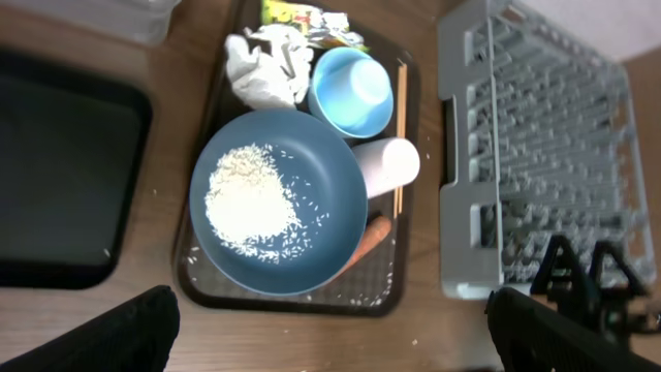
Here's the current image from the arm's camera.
Operator: is the light blue cup @ (349, 94) over 300mm wide
Robot: no
Operator: What's the z-distance of the light blue cup @ (349, 94) from the camera?
Robot: 385mm.
